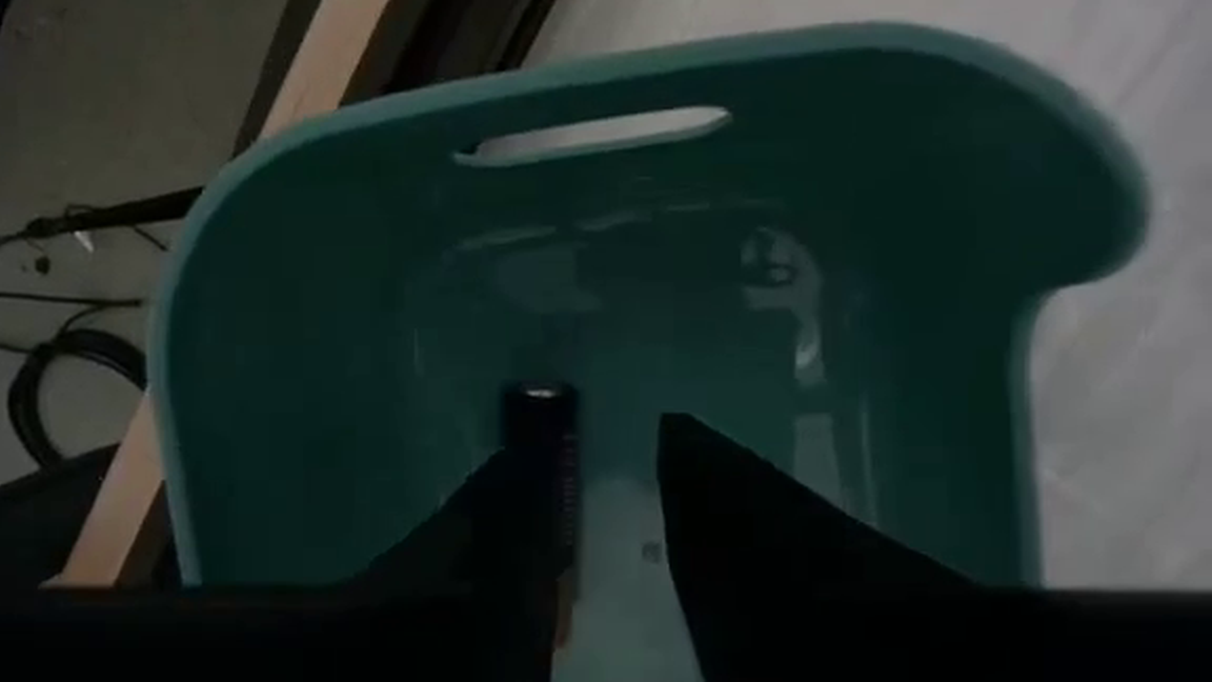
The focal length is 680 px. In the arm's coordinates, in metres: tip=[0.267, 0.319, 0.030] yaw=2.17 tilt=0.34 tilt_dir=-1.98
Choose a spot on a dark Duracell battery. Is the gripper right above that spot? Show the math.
Dark Duracell battery: at (535, 403)
Spot straight below the gripper: (615, 425)
Error right in the image ~ -0.014 m
Error up in the image ~ 0.005 m
Image right, in the arm's axes = (cos(yaw), sin(yaw)) = (cos(2.17), sin(2.17)) = (-0.564, 0.826)
Image up, in the arm's axes = (-sin(yaw), cos(yaw)) = (-0.826, -0.564)
Move = error right * image right + error up * image up = -0.014 * (-0.564, 0.826) + 0.005 * (-0.826, -0.564) = (0.004, -0.014) m
Target = tip + move = (0.267, 0.319) + (0.004, -0.014) = (0.271, 0.305) m
Distance to move = sqrt(0.004**2 + (-0.014)**2) = 0.015 m
Lined up (within 0.02 m)? 0.015 < 0.02, so yes
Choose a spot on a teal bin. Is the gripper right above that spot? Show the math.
Teal bin: at (775, 270)
Spot straight below the gripper: (615, 425)
Error right in the image ~ 0.026 m
Error up in the image ~ 0.028 m
Image right, in the arm's axes = (cos(yaw), sin(yaw)) = (cos(2.17), sin(2.17)) = (-0.564, 0.826)
Image up, in the arm's axes = (-sin(yaw), cos(yaw)) = (-0.826, -0.564)
Move = error right * image right + error up * image up = 0.026 * (-0.564, 0.826) + 0.028 * (-0.826, -0.564) = (-0.038, 0.006) m
Target = tip + move = (0.267, 0.319) + (-0.038, 0.006) = (0.229, 0.325) m
Distance to move = sqrt((-0.038)**2 + 0.006**2) = 0.038 m
Lined up (within 0.02 m)? 0.038 >= 0.02, so no
